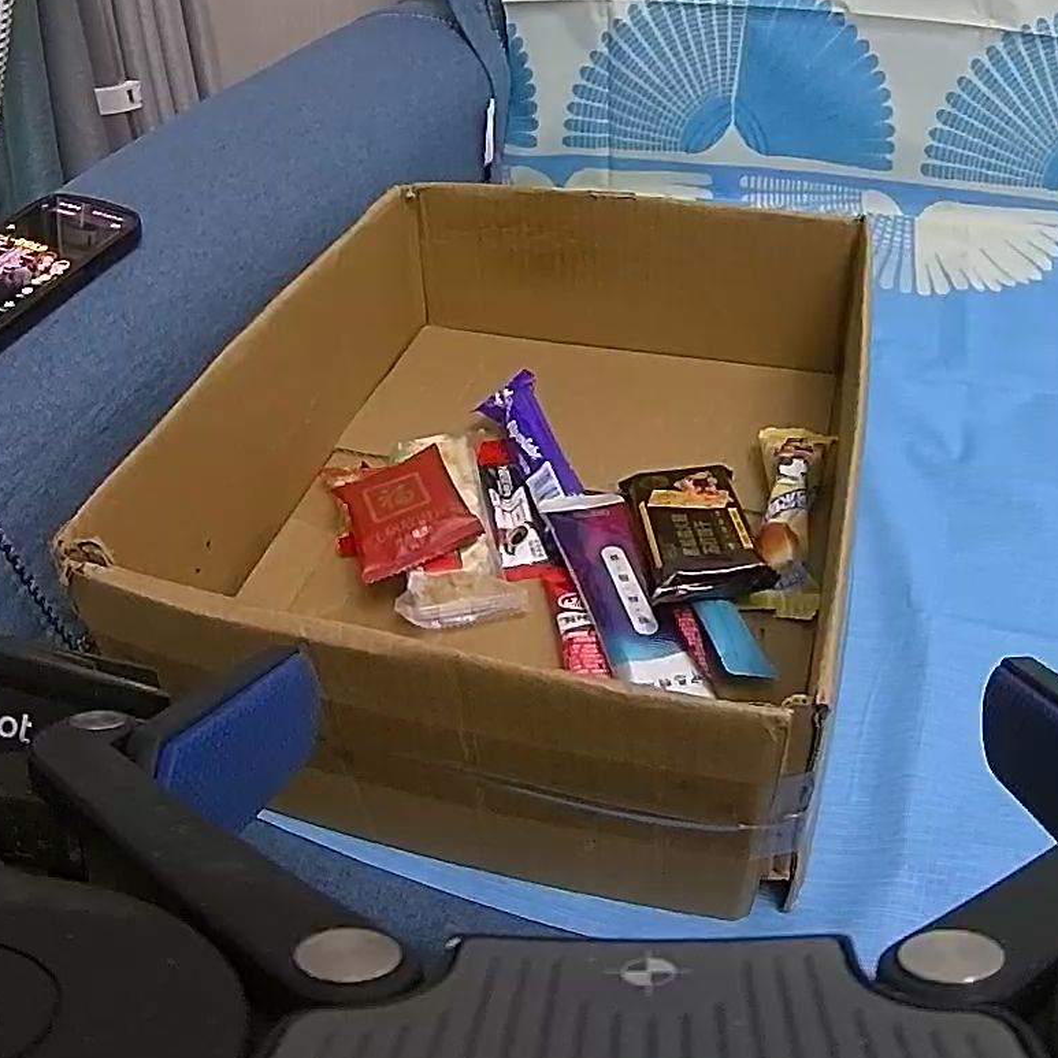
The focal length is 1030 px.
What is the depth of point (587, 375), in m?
0.599
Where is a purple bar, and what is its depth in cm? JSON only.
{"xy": [533, 441], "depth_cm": 50.6}
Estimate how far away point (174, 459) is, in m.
0.403
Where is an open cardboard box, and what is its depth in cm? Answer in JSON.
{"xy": [526, 776], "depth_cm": 32.2}
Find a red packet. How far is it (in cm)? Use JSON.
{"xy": [405, 519], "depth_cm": 43.6}
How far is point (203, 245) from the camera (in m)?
0.510
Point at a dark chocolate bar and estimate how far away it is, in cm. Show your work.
Position in the image: (697, 544)
Edges: (642, 549), (747, 518)
Span in the image = √((747 − 642)² + (549 − 518)²) = 109 px
Real span ≈ 4.9 cm
Distance from the camera = focal length × real span ÷ span in the image = 1030 × 4.9 ÷ 109 = 46.3 cm
